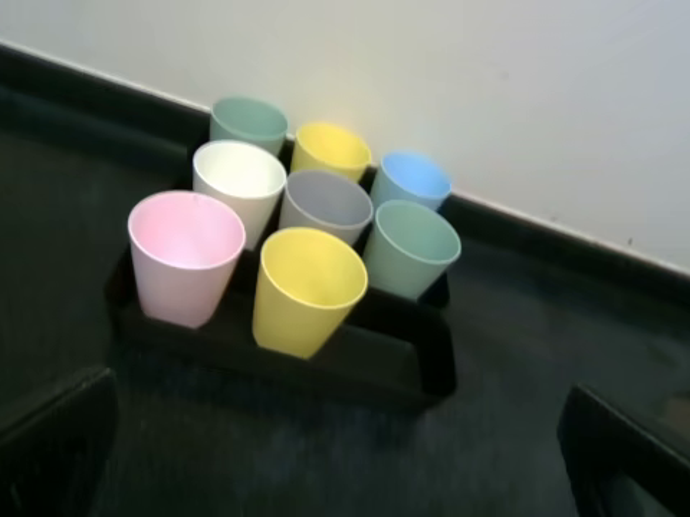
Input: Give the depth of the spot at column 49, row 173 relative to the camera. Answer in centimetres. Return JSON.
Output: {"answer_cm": 41.9}
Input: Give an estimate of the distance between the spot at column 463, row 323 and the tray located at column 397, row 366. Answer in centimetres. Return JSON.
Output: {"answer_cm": 10.8}
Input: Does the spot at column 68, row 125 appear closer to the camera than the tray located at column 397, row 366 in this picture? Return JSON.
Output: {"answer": false}
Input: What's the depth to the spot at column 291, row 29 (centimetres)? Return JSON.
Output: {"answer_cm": 45.1}
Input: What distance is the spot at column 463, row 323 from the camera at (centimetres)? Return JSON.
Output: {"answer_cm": 47.5}
